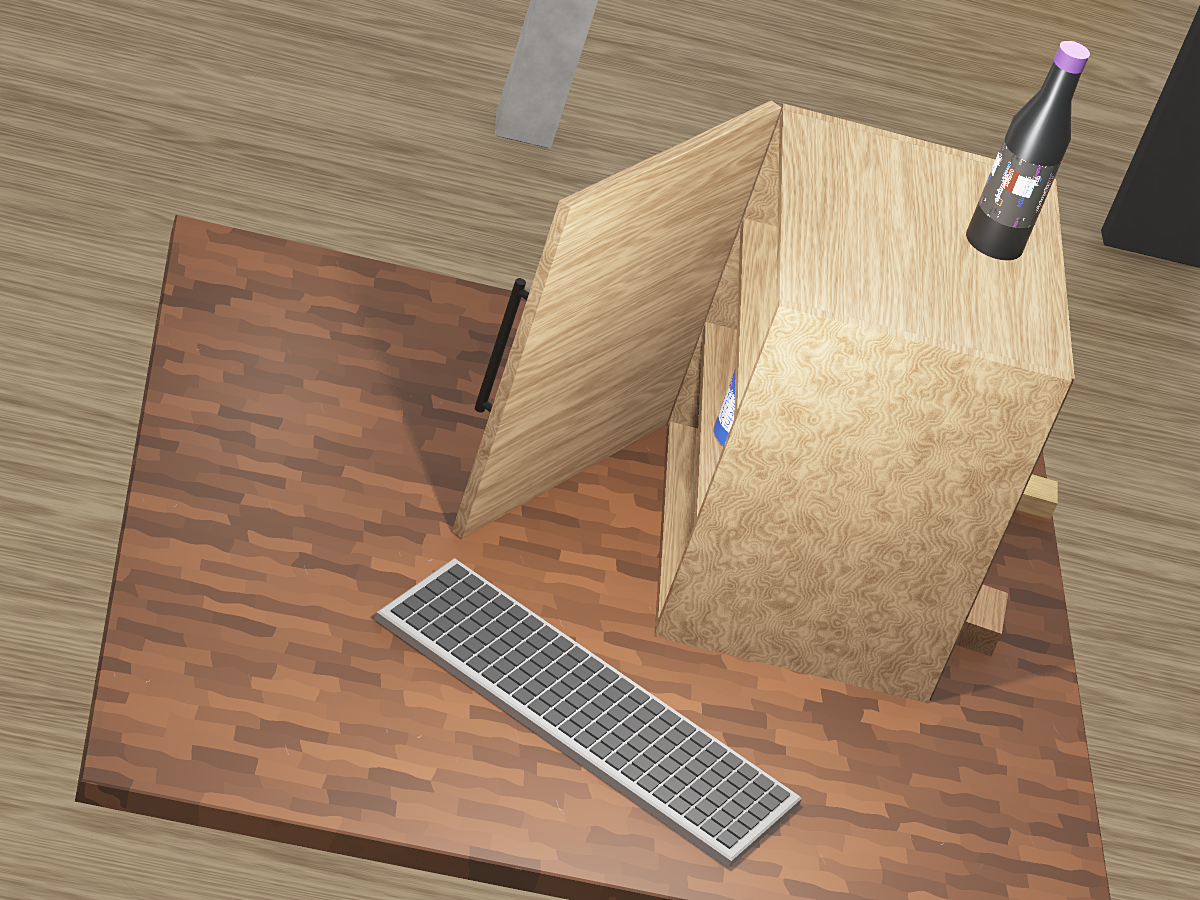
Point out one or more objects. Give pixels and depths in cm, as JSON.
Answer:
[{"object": "bottle", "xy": [1028, 161], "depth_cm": 349.8}]

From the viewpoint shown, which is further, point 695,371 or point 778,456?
point 695,371

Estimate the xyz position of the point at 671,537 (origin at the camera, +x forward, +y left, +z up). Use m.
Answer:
(3.766, -0.074, -0.091)

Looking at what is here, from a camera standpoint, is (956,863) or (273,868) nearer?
(956,863)

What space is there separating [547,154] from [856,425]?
2503mm

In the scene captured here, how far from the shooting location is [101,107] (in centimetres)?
567.4

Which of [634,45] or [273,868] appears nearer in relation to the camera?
[273,868]

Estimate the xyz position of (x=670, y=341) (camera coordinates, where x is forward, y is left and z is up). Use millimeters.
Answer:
(3808, -74, 114)

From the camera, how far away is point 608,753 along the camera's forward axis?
347.2 cm

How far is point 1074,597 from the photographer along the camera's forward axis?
211.66 inches

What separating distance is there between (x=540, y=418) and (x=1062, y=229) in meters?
2.67

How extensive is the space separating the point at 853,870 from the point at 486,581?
476 mm

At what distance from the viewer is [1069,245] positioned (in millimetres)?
6139

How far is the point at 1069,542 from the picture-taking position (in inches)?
215.74

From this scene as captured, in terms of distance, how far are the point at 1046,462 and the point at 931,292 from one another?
7.140ft

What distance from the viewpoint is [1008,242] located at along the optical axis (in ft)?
11.66

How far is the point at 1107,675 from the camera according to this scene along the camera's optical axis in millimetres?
5252

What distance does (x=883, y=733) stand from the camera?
3633mm
